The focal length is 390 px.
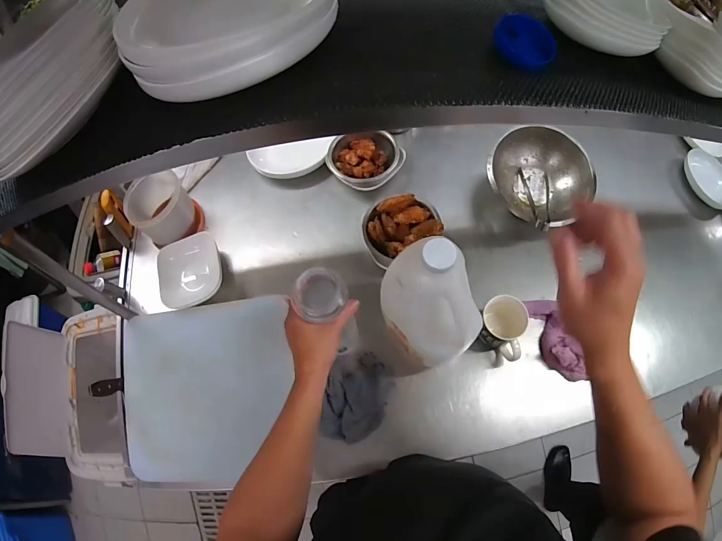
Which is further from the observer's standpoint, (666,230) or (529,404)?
(666,230)

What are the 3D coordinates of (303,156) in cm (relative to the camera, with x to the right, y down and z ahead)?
(-13.9, -26.1, 87.3)

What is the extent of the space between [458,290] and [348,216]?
15.76 inches

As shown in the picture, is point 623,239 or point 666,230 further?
point 666,230

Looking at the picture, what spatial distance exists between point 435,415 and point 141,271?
75.0cm

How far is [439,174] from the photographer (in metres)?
0.962

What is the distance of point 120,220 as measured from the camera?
80.5 centimetres

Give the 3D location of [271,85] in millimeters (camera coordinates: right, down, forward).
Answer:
(-87, -166, 319)

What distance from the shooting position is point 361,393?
672mm

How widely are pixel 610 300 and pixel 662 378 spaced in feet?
2.212

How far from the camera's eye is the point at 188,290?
766mm

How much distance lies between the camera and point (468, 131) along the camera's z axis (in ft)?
3.342

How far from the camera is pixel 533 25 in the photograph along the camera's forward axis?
0.325m

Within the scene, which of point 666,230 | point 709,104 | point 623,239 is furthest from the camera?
point 666,230

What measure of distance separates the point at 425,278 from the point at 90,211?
1.275 m

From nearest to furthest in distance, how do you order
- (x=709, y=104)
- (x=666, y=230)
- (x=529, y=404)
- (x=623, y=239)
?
(x=623, y=239) → (x=709, y=104) → (x=529, y=404) → (x=666, y=230)

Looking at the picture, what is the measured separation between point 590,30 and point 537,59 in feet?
0.282

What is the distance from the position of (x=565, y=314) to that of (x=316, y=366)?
0.341 meters

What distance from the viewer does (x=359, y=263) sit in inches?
33.69

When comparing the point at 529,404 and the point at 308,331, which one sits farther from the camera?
the point at 529,404

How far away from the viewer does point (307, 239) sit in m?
0.837

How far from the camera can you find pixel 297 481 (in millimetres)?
424

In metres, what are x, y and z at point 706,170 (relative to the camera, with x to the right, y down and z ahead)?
(1.082, -0.355, 0.850)
